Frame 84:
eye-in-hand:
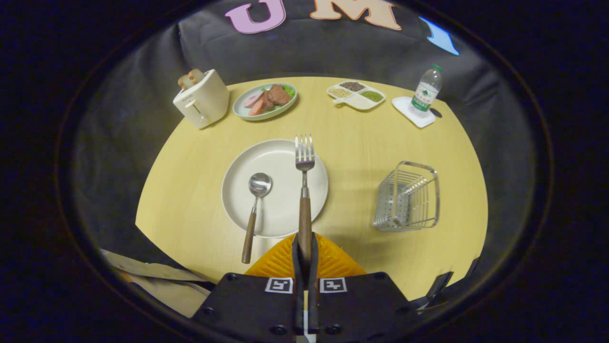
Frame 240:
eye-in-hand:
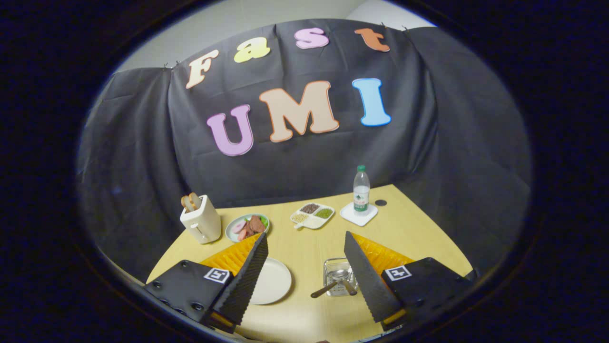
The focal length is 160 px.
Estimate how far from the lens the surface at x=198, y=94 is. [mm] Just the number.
688

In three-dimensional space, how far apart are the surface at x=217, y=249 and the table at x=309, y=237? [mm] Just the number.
394

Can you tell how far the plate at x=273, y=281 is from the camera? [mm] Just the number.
344

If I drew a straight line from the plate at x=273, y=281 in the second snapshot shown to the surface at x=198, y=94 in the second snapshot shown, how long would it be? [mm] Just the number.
1202

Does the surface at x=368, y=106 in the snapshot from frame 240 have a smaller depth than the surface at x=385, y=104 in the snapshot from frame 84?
no

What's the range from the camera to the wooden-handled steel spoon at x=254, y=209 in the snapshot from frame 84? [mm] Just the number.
262

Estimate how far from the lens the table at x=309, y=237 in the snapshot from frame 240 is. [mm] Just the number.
534

